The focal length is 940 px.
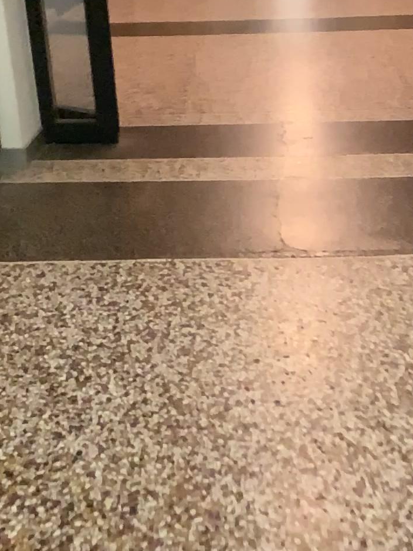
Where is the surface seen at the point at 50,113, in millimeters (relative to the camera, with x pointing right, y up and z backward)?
(-718, 749, -4354)

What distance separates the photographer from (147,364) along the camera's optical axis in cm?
250

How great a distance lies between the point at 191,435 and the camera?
221 centimetres

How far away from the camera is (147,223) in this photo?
3342 millimetres

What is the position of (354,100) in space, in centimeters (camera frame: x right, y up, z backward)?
(73, 87, -460)

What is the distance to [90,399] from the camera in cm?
236

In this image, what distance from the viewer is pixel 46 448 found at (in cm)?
219

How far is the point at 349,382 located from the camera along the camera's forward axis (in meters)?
2.37

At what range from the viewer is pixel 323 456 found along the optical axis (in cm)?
211

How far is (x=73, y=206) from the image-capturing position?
11.6ft

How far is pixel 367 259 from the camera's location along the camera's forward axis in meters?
2.99
